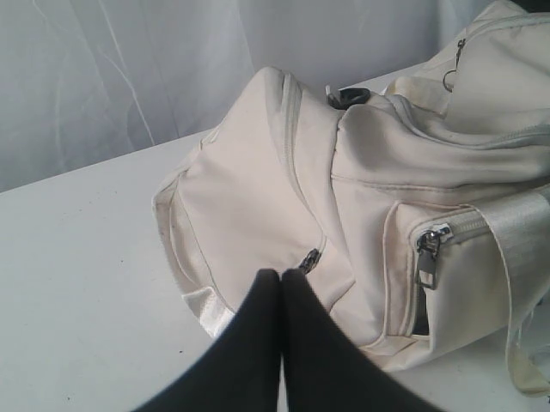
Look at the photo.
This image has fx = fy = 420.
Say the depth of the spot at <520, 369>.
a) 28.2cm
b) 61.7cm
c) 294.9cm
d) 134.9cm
a) 28.2cm
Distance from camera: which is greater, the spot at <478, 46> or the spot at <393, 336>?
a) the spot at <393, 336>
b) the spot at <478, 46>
b) the spot at <478, 46>
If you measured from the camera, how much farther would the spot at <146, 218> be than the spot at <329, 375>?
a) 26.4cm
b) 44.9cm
b) 44.9cm
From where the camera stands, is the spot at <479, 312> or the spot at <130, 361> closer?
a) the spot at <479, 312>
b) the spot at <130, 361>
a) the spot at <479, 312>
